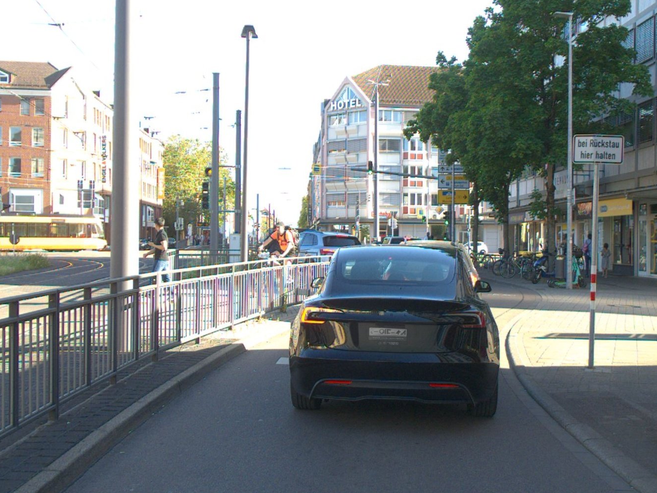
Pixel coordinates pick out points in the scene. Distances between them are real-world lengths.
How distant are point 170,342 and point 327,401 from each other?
4.38m

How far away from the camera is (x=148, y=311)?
8525 mm

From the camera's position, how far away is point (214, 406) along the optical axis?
7.24m

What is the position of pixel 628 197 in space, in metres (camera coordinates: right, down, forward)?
(11.00, -1.73, 29.05)

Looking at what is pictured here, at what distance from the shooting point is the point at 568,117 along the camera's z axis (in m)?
26.9

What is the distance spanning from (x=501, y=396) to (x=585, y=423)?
721mm

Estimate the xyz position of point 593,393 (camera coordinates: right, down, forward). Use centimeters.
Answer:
(266, 141, 797)

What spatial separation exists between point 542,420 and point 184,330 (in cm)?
609

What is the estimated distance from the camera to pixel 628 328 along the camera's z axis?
13.9 m

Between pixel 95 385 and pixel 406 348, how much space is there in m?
2.73

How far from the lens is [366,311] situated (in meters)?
6.40

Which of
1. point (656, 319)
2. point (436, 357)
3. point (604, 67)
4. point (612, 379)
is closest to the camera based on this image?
point (436, 357)

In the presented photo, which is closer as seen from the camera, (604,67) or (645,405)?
(645,405)

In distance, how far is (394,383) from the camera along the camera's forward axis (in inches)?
247

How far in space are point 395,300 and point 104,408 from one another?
8.23ft

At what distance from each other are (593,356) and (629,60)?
19.9m

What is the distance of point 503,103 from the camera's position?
94.5ft

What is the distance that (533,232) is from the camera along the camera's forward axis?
155ft

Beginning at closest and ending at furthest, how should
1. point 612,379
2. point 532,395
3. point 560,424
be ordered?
point 560,424, point 532,395, point 612,379

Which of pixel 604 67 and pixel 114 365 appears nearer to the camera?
pixel 114 365

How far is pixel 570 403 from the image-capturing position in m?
7.35

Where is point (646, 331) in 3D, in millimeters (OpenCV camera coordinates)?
(5349, 1365, 13335)

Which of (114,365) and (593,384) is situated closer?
(114,365)
